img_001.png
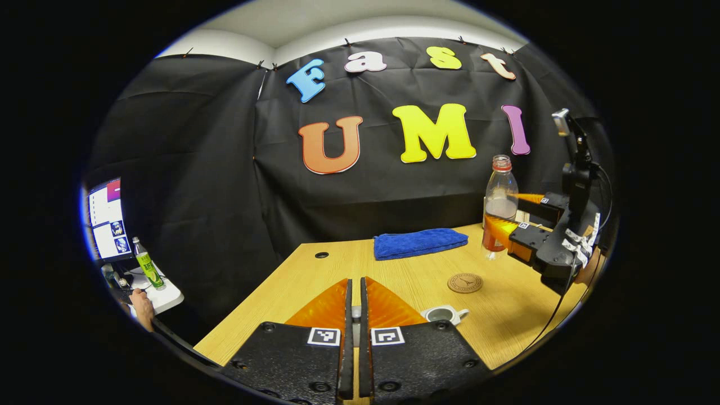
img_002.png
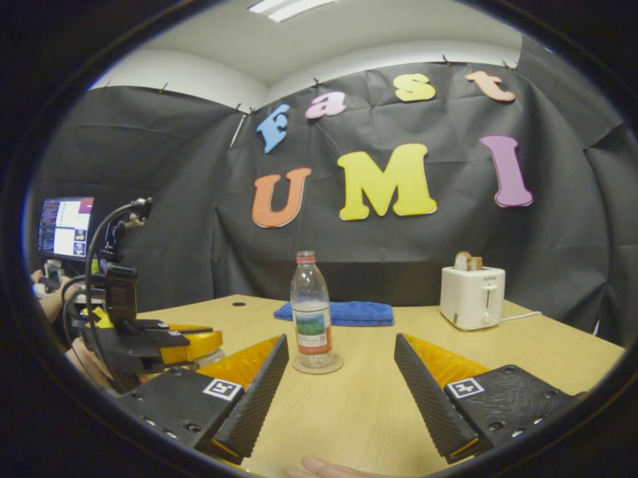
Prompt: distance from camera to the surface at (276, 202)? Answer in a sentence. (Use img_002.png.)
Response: The camera sees the surface at (276, 202) at a depth of 99.9 cm.

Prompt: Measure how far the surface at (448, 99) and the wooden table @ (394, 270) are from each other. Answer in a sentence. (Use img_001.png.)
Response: The distance from the surface at (448, 99) to the wooden table @ (394, 270) is 82.0 cm.

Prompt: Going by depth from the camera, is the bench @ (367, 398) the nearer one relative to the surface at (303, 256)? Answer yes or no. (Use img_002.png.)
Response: yes

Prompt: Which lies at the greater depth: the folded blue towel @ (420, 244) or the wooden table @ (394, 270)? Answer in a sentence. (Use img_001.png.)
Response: Comparing how far the folded blue towel @ (420, 244) and the wooden table @ (394, 270) are from the camera, the farther is the folded blue towel.

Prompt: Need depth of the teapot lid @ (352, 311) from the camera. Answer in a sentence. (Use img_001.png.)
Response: The distance from the camera to the teapot lid @ (352, 311) is 9.1 cm.

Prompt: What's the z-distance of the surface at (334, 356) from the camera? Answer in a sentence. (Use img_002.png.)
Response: The range from the camera to the surface at (334, 356) is 35.6 cm.

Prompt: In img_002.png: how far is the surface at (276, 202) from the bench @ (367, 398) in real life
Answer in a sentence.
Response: The bench @ (367, 398) and the surface at (276, 202) sit about 94.5 cm from each other.

